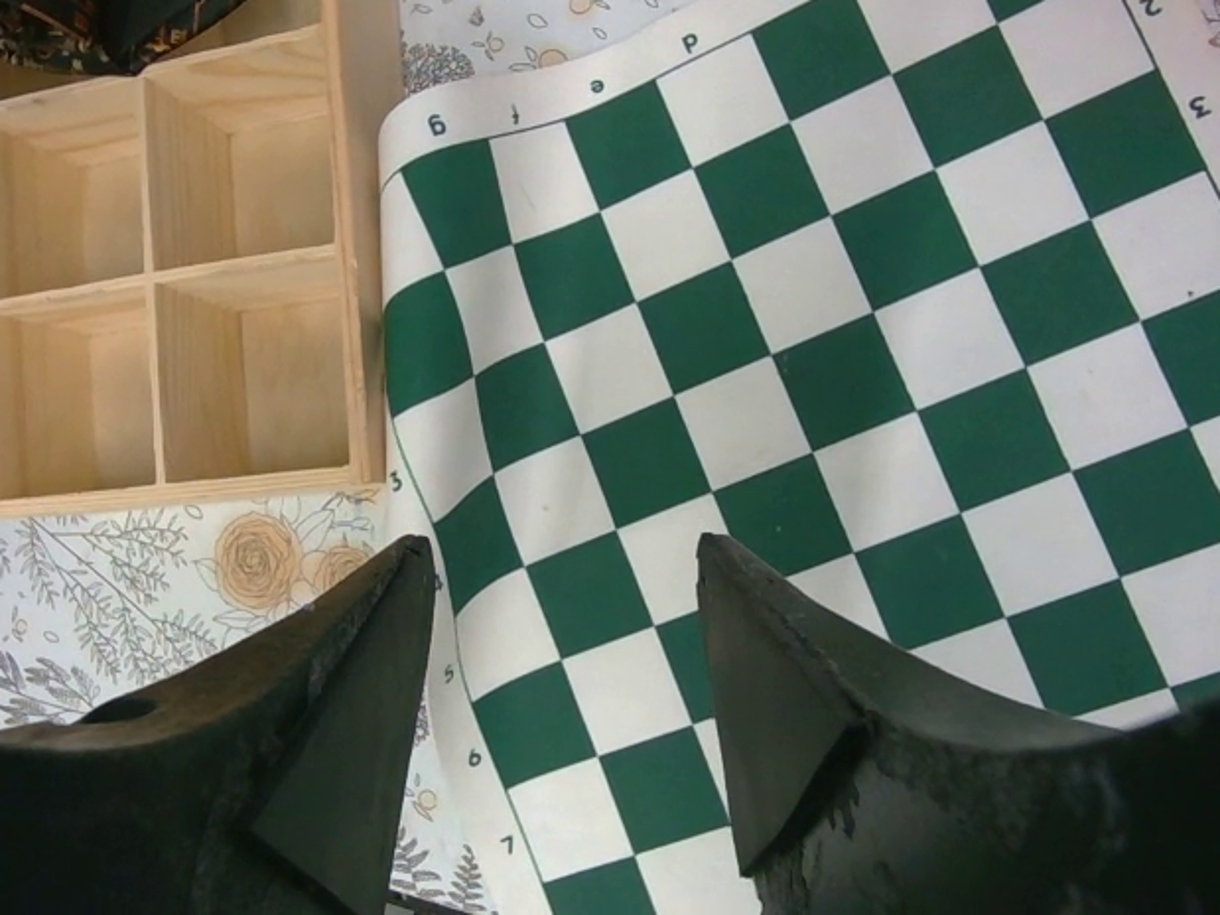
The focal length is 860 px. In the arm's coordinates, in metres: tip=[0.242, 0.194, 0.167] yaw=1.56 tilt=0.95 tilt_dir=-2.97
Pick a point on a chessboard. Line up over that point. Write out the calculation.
Chessboard: at (864, 294)
Going straight down, the gripper lands at: (677, 525)
Gap right in the image ≈ 0.065 m
Gap up in the image ≈ 0.080 m
Image right, in the arm's axes = (cos(yaw), sin(yaw)) = (cos(1.56), sin(1.56)) = (0.011, 1.000)
Image up, in the arm's axes = (-sin(yaw), cos(yaw)) = (-1.000, 0.011)
Move = gap right · image right + gap up · image up = 0.065 · (0.011, 1.000) + 0.080 · (-1.000, 0.011) = (-0.079, 0.066) m
Goal = tip + move = (0.242, 0.194) + (-0.079, 0.066) = (0.163, 0.260) m
Length of the move = √((-0.079)² + 0.066²) = 0.103 m
Already lined up (within 0.02 m)? 0.103 ≥ 0.02, so no
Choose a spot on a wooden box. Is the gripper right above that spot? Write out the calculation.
Wooden box: at (174, 194)
Going straight down, the gripper lands at: (677, 525)
Gap right in the image ≈ -0.178 m
Gap up in the image ≈ 0.121 m
Image right, in the arm's axes = (cos(yaw), sin(yaw)) = (cos(1.56), sin(1.56)) = (0.011, 1.000)
Image up, in the arm's axes = (-sin(yaw), cos(yaw)) = (-1.000, 0.011)
Move = gap right · image right + gap up · image up = -0.178 · (0.011, 1.000) + 0.121 · (-1.000, 0.011) = (-0.123, -0.177) m
Goal = tip + move = (0.242, 0.194) + (-0.123, -0.177) = (0.119, 0.017) m
Length of the move = √((-0.123)² + (-0.177)²) = 0.216 m
Lined up (within 0.02 m)? 0.216 ≥ 0.02, so no
